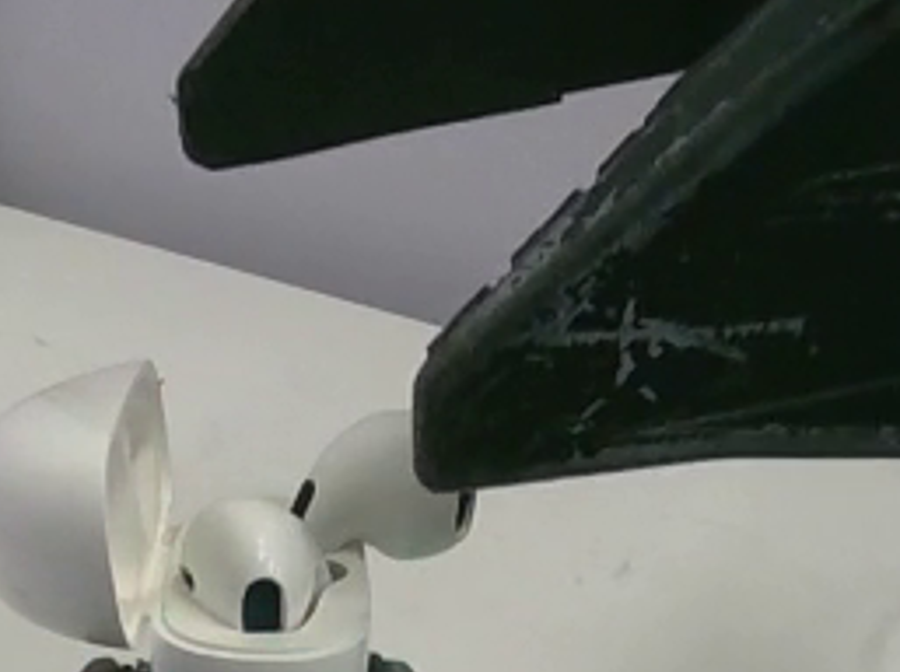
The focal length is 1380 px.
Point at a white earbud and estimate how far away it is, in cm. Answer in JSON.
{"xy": [365, 495], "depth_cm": 13.1}
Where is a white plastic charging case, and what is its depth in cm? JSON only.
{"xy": [68, 488], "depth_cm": 12.5}
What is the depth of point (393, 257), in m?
0.855
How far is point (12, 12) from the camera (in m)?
0.905
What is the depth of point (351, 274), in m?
0.871
